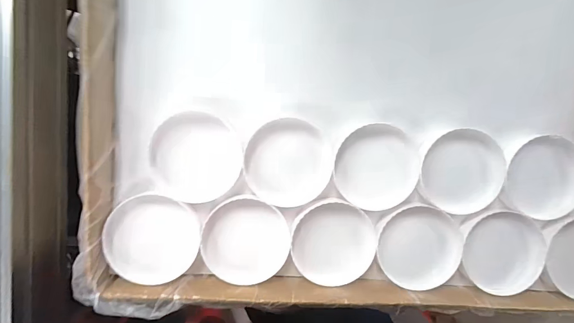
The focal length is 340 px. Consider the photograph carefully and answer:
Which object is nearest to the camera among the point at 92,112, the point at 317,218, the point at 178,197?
the point at 92,112

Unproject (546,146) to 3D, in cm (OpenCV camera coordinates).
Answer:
(23.5, -1.4, 30.6)

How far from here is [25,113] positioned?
29.2 centimetres

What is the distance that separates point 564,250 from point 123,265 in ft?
1.393

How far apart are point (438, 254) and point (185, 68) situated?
0.940 ft

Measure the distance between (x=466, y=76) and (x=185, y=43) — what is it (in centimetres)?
27.0

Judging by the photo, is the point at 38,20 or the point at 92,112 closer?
the point at 92,112

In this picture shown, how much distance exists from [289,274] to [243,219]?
0.072 meters

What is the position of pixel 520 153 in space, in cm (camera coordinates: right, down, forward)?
(21.3, -0.7, 30.8)

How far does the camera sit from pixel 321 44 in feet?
1.118

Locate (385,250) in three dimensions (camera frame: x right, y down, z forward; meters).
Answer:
(0.092, 0.083, 0.317)

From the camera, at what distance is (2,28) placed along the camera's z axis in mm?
274

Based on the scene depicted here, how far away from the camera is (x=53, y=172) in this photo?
33.9 cm

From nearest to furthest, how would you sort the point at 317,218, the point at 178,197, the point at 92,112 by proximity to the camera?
1. the point at 92,112
2. the point at 178,197
3. the point at 317,218

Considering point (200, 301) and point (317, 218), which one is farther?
point (317, 218)

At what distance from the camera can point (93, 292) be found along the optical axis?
27.5 cm

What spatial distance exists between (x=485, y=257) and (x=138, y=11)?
1.234 ft

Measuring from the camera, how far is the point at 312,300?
29.3cm

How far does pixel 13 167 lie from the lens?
27.8 centimetres

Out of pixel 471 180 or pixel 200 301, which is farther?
pixel 471 180

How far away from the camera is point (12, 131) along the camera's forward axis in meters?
0.278

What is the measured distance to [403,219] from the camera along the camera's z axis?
322mm

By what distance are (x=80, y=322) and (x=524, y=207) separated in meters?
0.482
